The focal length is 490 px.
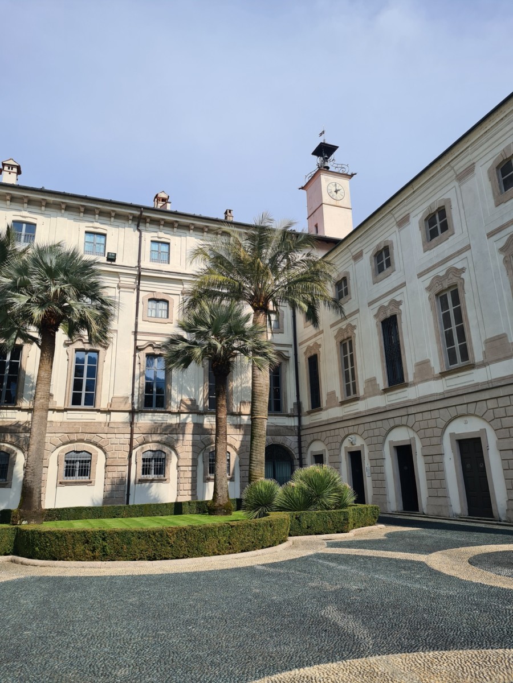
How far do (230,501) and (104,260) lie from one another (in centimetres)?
1524

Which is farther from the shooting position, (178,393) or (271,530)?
(178,393)

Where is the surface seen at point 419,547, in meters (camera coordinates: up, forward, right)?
(-4.89, 11.51, 3.87)

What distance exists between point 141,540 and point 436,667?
7.88 metres

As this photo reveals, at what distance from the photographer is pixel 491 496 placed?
15992 mm

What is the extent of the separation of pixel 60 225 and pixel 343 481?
19.8 metres

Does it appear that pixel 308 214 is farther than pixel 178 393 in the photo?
Yes

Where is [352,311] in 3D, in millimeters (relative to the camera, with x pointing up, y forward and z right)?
(1497, 24281, 4805)

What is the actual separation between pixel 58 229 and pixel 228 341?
13.2 metres

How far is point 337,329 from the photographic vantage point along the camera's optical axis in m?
25.5

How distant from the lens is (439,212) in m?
19.7

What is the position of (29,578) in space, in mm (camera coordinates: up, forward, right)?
(-4677, 9562, -4464)

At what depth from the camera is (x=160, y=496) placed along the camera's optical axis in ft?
79.9

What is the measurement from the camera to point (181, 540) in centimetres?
1119

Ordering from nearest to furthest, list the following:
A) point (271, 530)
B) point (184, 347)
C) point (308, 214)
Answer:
point (271, 530) < point (184, 347) < point (308, 214)

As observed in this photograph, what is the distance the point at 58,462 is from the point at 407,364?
16.6 metres

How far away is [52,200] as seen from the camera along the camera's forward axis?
25.8 meters

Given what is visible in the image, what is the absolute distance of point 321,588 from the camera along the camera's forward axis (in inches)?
306

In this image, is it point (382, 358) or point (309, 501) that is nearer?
point (309, 501)

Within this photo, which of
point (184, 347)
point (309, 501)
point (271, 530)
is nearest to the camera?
point (271, 530)

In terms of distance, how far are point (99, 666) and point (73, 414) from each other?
67.0ft

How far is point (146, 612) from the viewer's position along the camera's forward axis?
22.1 feet

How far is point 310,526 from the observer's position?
14211 mm
